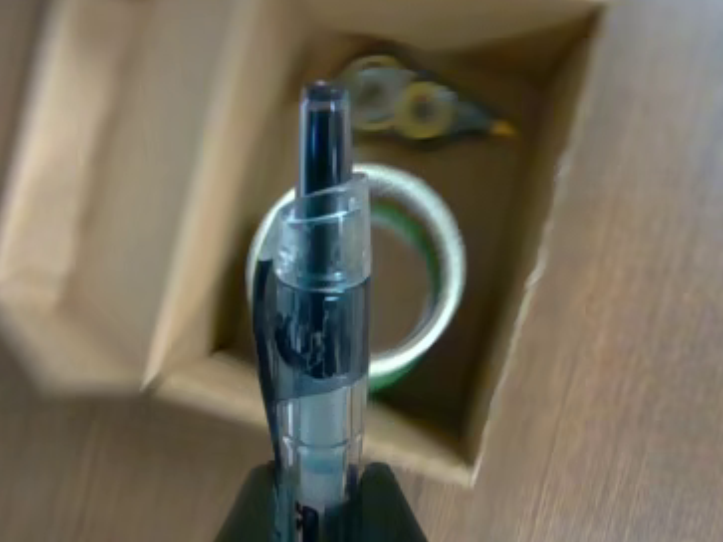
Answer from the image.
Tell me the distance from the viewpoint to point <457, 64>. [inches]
about 13.2 in
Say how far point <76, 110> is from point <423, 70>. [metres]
about 0.195 m
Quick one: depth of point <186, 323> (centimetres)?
about 27.6 cm
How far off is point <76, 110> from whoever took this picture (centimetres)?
about 35.8 cm
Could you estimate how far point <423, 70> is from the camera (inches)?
about 13.2 in
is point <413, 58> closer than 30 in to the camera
yes
